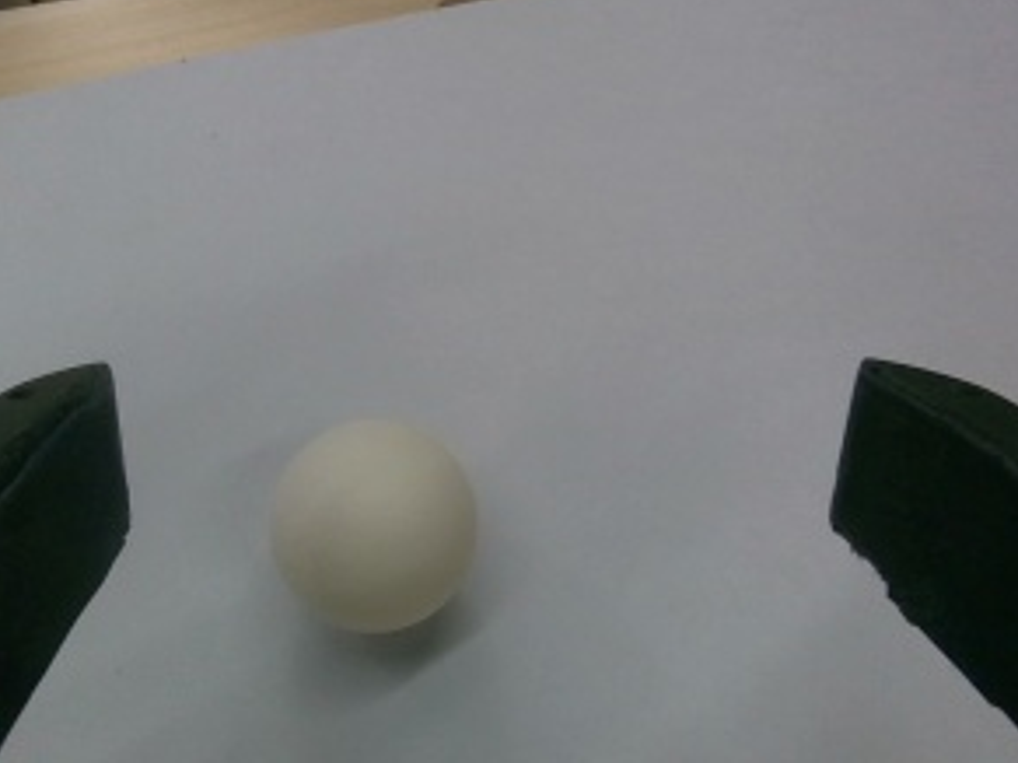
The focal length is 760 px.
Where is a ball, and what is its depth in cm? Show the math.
Position in the image: (372, 523)
Edges: (376, 421), (376, 635)
Span in pixels = 635 - 421 = 214 px
True span ~ 3.9 cm
Depth = focal length * true span / span in pixels = 760 * 3.9 / 214 = 13.9 cm
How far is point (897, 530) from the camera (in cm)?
7.4
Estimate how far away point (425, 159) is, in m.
0.251
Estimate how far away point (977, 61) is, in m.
0.321
